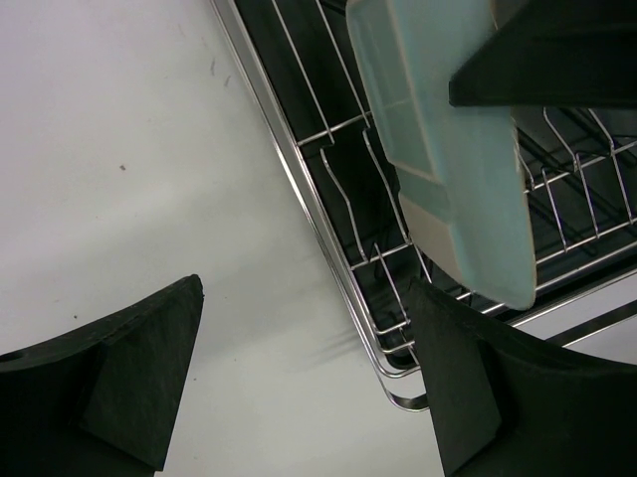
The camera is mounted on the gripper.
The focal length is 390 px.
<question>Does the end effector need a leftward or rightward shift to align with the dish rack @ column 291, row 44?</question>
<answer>left</answer>
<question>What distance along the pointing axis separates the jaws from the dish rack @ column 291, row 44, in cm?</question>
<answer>24.2 cm</answer>
